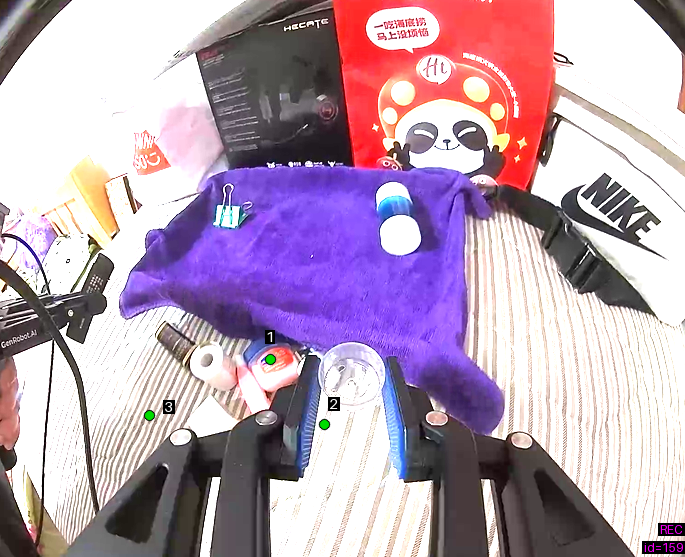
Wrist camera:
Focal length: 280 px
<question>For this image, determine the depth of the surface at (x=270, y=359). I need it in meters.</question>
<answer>0.188</answer>
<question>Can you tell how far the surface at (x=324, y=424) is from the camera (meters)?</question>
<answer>0.173</answer>
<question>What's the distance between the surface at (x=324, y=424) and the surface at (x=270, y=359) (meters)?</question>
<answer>0.058</answer>
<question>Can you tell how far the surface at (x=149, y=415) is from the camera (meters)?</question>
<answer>0.185</answer>
